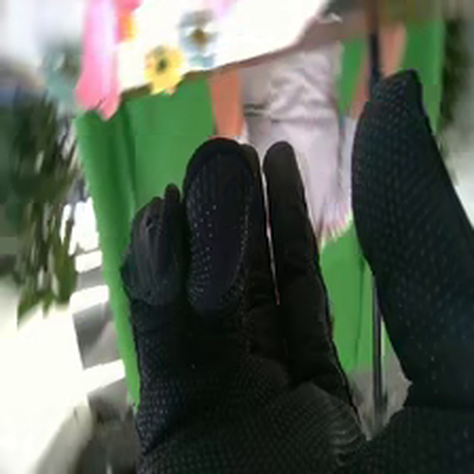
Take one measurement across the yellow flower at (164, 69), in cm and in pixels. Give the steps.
Physical size ≈ 3.8 cm
Opposite edges: (147, 69), (183, 69)
Apparent size = 183 − 147 = 36 px
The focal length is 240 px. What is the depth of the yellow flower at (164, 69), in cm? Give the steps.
Depth = focal length × physical size ÷ apparent size = 240 × 3.8 ÷ 36 = 25.3 cm
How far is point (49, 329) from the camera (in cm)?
258.0
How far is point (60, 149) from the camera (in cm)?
229.6
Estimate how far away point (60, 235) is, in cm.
229.3
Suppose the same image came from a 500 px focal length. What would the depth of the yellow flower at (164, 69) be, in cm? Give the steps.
Depth = focal length × physical size ÷ apparent size = 500 × 3.8 ÷ 36 = 52.8 cm
